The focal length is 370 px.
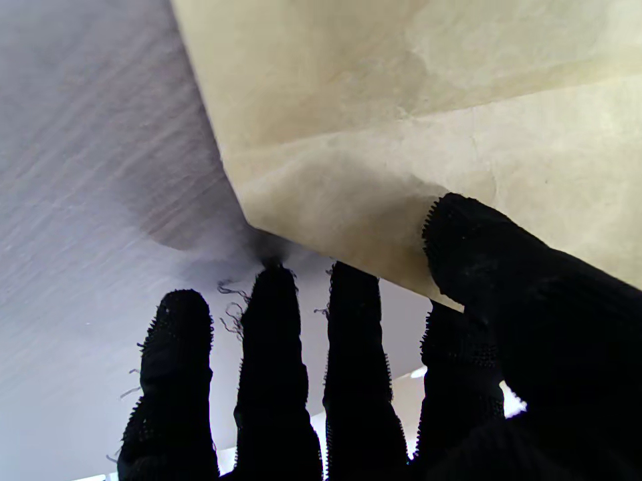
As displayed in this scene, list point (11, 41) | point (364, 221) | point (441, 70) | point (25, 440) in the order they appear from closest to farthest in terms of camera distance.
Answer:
point (11, 41) < point (441, 70) < point (364, 221) < point (25, 440)

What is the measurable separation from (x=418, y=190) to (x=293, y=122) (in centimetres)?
4.6

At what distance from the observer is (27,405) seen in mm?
213

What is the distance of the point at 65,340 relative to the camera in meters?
0.165

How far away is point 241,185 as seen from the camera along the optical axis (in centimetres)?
10.3

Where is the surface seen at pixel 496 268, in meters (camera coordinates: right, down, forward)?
(0.034, 0.005, 0.068)

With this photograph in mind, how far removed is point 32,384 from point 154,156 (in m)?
0.167

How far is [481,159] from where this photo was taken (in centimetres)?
11.8

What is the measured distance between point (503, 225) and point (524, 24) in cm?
5.4

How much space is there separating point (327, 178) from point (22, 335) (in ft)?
0.449

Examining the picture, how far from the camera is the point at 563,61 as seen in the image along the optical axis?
0.098 m

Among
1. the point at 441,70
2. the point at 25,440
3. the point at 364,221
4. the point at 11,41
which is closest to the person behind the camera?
the point at 11,41

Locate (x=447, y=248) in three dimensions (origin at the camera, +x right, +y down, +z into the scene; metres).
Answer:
(0.029, 0.002, 0.082)

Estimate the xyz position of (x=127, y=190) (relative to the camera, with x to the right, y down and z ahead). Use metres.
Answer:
(-0.052, -0.014, 0.104)

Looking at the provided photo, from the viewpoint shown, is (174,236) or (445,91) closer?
(445,91)

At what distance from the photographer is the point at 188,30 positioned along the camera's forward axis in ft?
0.243

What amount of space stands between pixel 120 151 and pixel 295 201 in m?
0.045

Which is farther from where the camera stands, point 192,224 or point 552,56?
point 192,224

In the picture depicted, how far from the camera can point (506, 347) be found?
0.062 m

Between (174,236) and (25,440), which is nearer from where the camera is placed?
(174,236)

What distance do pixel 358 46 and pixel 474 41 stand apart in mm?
31

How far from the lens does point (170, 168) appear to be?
10.1cm

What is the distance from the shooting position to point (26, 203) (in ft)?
0.325
